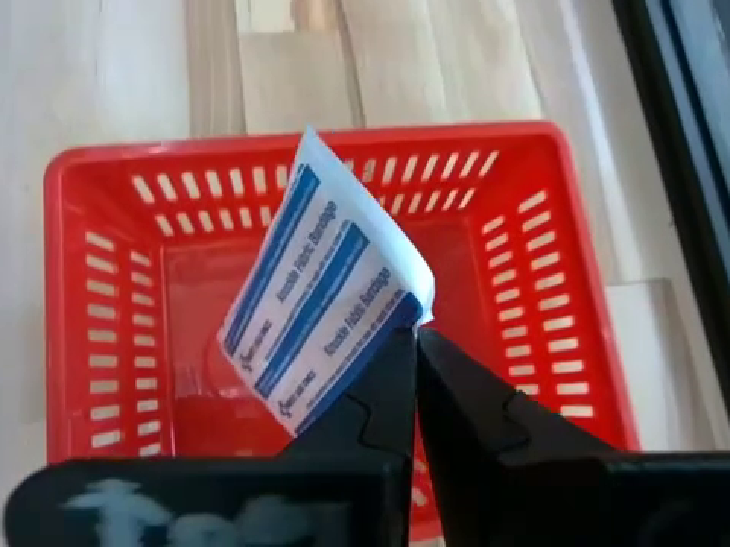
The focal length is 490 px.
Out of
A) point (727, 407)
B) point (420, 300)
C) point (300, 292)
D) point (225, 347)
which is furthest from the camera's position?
point (727, 407)

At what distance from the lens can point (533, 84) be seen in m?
0.229

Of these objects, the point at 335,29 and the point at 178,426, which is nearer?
the point at 178,426

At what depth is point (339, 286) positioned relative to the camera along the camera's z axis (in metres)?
0.130

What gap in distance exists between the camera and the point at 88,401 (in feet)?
0.436

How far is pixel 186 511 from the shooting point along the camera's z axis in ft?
0.119

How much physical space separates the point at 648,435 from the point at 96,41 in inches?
10.90

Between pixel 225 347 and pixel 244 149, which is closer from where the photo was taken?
pixel 244 149

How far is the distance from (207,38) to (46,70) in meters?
0.064

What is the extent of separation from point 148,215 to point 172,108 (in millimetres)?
62

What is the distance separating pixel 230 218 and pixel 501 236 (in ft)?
0.337

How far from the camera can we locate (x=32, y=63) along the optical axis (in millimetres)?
198

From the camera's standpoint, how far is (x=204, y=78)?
0.207 metres

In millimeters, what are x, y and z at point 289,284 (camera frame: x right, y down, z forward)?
(-22, 3, 144)

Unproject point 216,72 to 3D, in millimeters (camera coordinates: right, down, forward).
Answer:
(-62, -85, 208)

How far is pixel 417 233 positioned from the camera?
20.4cm

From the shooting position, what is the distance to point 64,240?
0.432 ft
